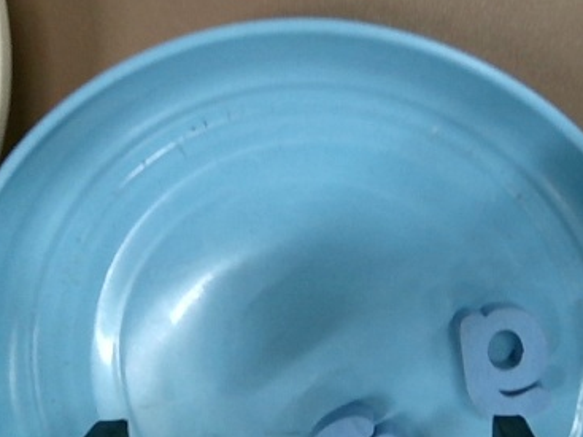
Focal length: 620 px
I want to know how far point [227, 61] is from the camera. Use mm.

around 156 mm

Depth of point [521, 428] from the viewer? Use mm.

around 134 mm

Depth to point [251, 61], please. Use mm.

around 157 mm

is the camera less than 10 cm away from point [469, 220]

no

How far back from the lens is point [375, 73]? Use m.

around 0.15 m

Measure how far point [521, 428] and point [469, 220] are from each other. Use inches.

around 2 in

